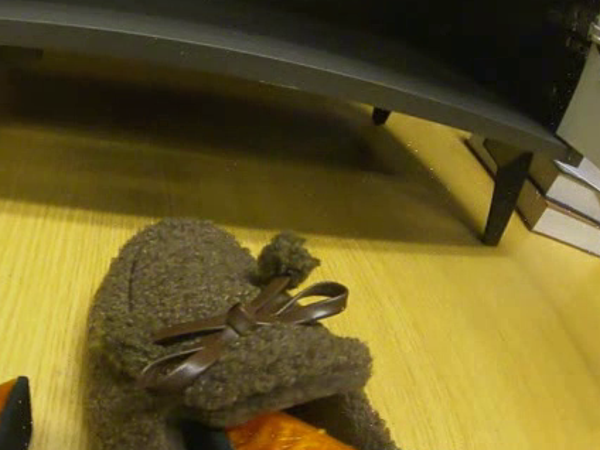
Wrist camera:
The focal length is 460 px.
estimated depth of the surface at (133, 129) (centimeters) = 32.4
camera depth of the shoe cabinet near (225, 34) (centimeters) = 21.8
more remote of the surface at (412, 394) and the brown shoe near (197, 338) = surface at (412, 394)
camera range to the surface at (396, 67) (centimeters) = 29.3
distance from the brown shoe near (197, 338) to the surface at (64, 21) (centimeters) = 16.2
dist the shoe cabinet near (225, 34) to the surface at (84, 174) (centimeters) = 13.3
the surface at (40, 382) observed depth (centimeters) = 14.6
